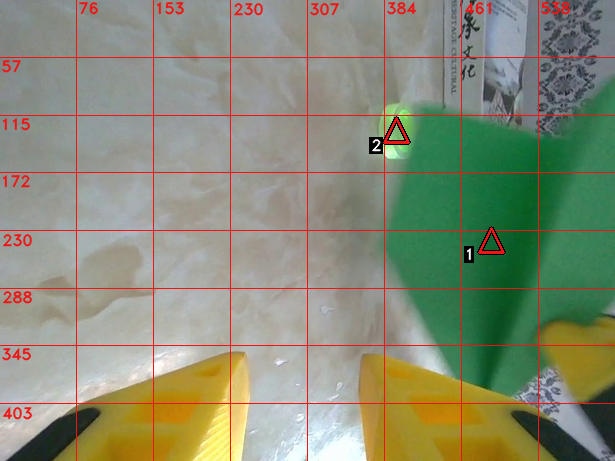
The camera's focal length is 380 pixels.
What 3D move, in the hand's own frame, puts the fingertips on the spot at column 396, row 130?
75 millimeters to the right, 12 millimeters up, 246 millimeters forward.
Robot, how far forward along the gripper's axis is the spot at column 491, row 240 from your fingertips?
About 127 millimeters.
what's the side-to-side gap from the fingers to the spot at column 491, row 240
109 millimeters to the right.
